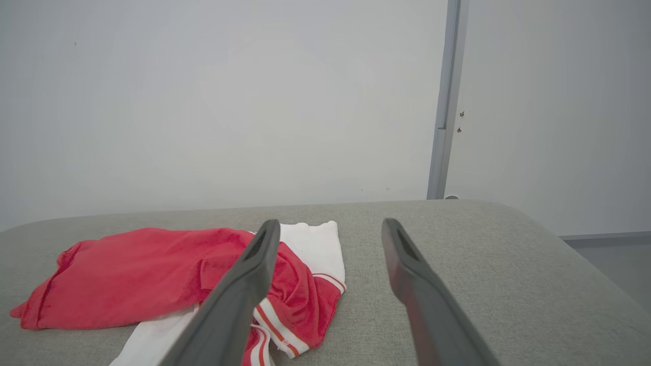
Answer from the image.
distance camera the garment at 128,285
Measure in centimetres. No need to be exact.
26

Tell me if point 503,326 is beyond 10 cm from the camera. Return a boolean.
true

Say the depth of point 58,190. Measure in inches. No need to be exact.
24

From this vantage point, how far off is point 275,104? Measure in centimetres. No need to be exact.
55

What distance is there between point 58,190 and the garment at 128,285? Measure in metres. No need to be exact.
0.58

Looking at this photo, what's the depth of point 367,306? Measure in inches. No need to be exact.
10

